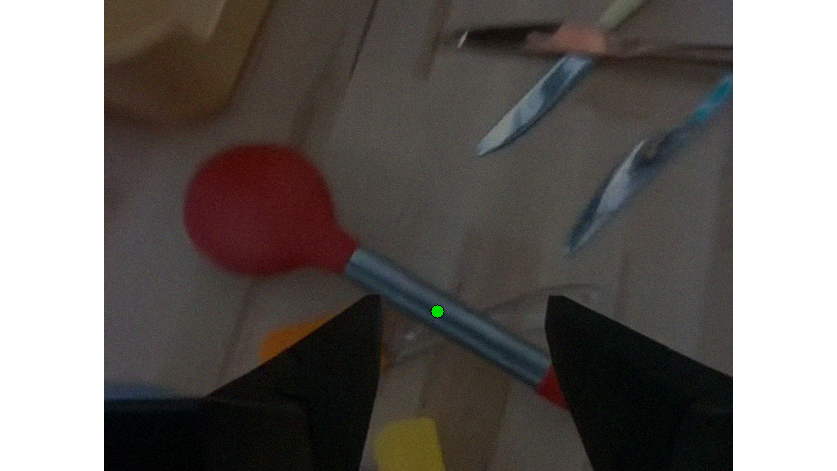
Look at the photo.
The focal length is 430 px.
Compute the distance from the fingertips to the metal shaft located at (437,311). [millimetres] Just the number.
86
